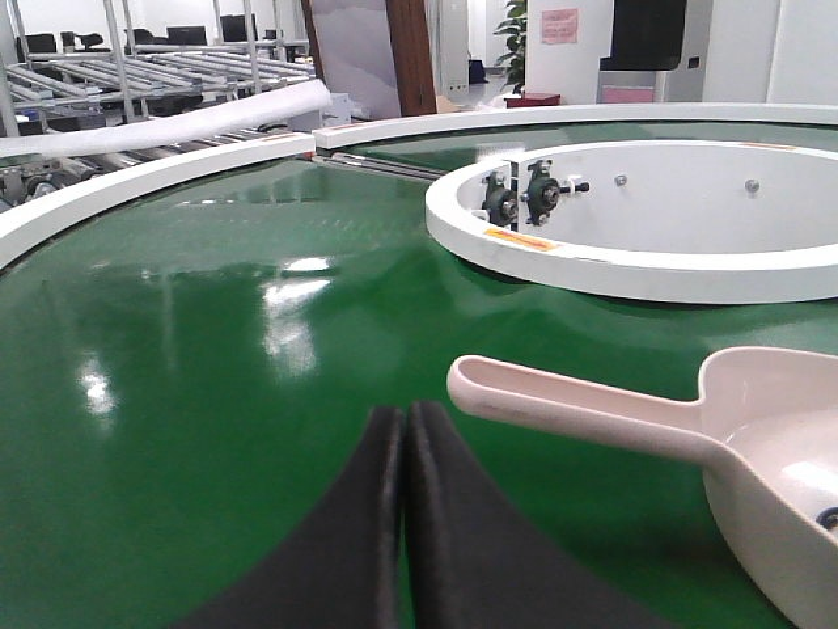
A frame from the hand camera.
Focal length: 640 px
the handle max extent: 11.2 centimetres
